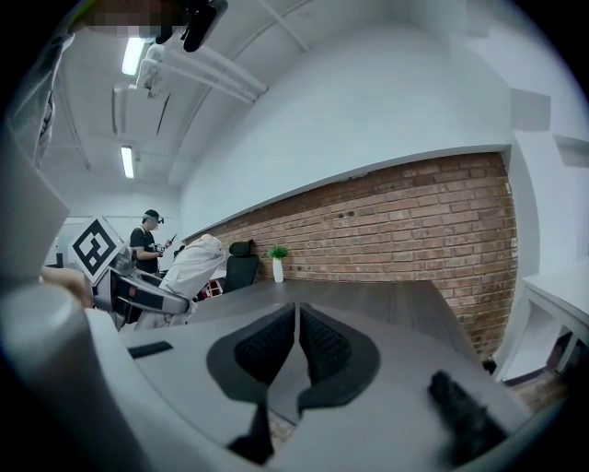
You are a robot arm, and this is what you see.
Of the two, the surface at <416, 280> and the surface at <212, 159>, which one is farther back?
the surface at <212, 159>

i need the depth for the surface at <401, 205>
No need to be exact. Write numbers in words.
six hundred eighty-eight millimetres

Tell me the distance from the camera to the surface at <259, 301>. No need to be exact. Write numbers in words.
seven hundred nine millimetres

